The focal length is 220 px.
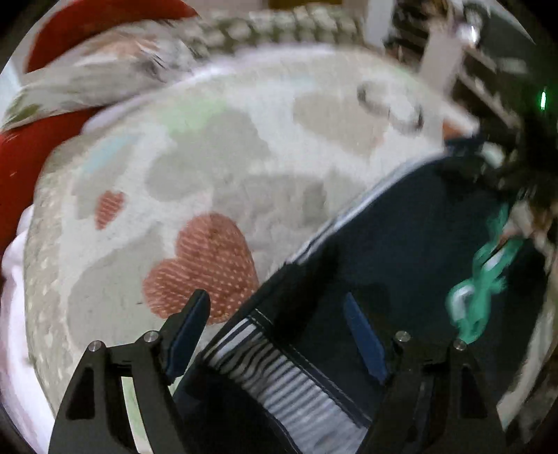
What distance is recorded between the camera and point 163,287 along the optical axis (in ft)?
0.46

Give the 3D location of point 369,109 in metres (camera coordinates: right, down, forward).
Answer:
(0.117, -0.159, 0.221)

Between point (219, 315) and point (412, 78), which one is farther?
point (412, 78)

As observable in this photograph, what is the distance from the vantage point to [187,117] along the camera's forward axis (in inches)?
8.33

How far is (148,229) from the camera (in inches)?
6.28

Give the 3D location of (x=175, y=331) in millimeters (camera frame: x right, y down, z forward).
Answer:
(-41, 39, 74)

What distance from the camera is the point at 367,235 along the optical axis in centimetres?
14.5

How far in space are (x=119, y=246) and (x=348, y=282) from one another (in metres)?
0.19

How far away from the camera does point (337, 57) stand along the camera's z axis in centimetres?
30.9

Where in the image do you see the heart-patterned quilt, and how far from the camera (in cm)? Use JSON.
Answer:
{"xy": [209, 156], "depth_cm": 18.7}

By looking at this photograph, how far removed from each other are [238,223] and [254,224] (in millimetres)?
12

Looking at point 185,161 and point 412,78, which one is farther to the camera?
point 412,78

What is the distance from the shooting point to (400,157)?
0.19 metres

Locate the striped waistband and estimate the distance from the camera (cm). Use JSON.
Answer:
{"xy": [289, 381], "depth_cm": 11.1}

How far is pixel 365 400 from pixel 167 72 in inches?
20.10

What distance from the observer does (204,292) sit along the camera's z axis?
0.344 feet

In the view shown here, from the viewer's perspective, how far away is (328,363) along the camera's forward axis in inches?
4.55

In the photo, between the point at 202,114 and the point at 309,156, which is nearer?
the point at 309,156

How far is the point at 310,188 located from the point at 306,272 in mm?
75
